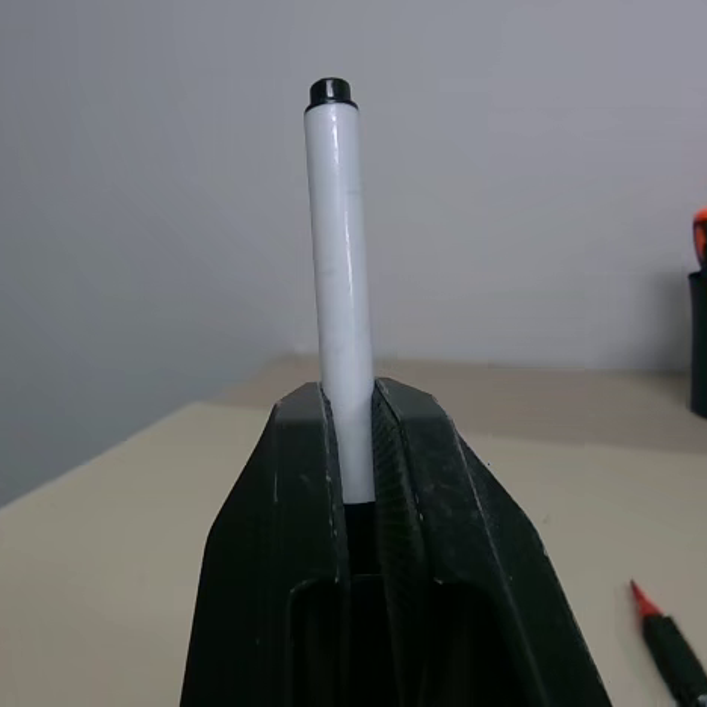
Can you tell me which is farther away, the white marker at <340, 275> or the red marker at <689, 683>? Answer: the red marker
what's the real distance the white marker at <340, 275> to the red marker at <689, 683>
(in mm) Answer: 261 millimeters
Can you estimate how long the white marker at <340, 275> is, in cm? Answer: 7 centimeters
